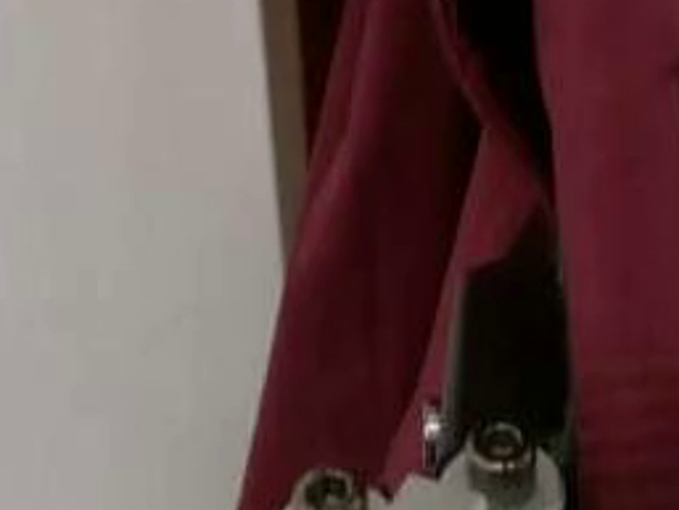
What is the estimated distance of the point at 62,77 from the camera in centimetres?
51.6

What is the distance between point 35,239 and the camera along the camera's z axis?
0.556 m

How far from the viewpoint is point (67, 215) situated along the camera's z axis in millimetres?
557

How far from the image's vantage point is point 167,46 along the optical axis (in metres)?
0.533

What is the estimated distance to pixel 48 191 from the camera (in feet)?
1.789

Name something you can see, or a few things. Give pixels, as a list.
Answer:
- red cloth (619, 416)
